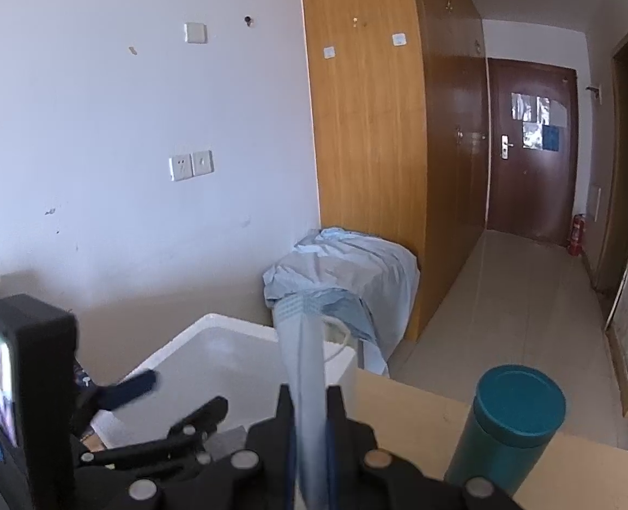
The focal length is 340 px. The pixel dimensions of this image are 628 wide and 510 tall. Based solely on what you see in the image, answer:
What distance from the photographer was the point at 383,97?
4.513 ft

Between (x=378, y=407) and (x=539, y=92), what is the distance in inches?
148.48

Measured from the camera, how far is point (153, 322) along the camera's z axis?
3.476 feet

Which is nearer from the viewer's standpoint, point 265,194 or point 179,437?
point 179,437

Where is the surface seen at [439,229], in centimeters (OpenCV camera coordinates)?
(65.6, -15.1, 168.1)

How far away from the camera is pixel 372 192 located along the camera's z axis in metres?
1.584

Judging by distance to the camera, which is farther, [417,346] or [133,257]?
[417,346]

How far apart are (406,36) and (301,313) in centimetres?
152.0

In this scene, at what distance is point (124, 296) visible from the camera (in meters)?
0.954

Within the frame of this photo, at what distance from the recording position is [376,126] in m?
1.447

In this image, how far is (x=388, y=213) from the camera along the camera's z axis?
5.143 ft

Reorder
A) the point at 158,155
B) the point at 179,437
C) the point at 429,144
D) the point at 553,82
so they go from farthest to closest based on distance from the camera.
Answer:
1. the point at 553,82
2. the point at 429,144
3. the point at 158,155
4. the point at 179,437

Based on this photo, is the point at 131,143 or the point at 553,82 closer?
the point at 131,143

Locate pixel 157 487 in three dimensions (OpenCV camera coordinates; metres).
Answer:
(-0.036, 0.052, 0.056)

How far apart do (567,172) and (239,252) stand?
3.432 metres

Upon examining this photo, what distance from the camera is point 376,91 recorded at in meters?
1.381

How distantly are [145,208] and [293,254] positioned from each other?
77.1 centimetres

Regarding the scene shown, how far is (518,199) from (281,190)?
2947 millimetres

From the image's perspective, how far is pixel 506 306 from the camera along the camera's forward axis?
197.6 centimetres

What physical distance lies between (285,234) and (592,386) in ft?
5.846

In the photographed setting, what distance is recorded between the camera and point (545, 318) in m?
1.799

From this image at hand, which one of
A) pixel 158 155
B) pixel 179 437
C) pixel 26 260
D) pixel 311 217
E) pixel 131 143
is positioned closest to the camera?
pixel 179 437

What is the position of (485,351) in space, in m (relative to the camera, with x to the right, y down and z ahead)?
(0.929, 0.489, 1.576)
